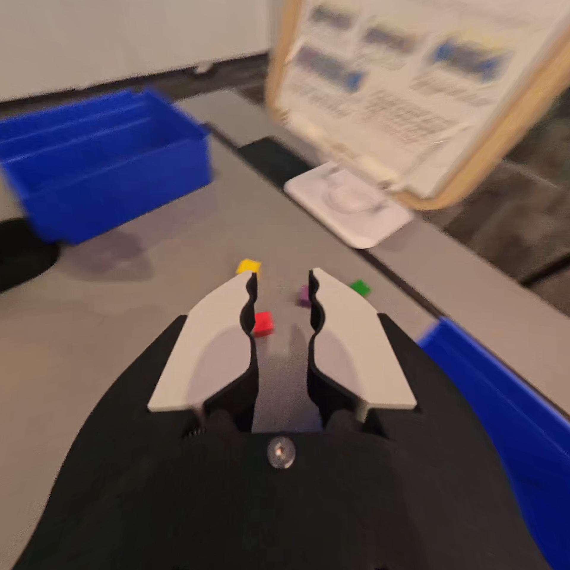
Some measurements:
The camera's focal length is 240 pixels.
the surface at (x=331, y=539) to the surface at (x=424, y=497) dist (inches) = 0.7
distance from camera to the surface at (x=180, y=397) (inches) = 2.6
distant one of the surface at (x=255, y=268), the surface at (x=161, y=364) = surface at (x=255, y=268)
